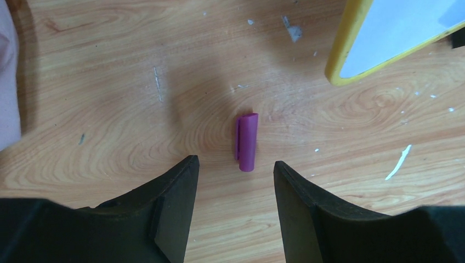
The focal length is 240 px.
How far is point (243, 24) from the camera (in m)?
0.146
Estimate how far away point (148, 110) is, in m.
0.157
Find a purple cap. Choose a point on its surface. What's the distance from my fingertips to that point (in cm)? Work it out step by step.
Where the fingertips would meet: pixel (235, 163), depth ≈ 14.9 cm
Purple cap: pixel (247, 121), depth ≈ 15.8 cm
Ahead = object depth - fingertip depth = 15.8 - 14.9 = 0.9 cm
Right of the fingertips ≈ 0.8 cm
Down from the fingertips ≈ -2.6 cm
Distance = sqrt(ahead^2 + right^2 + down^2) = sqrt(0.9^2 + 0.8^2 + (-2.6)^2) = 2.9 cm
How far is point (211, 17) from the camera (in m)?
0.143
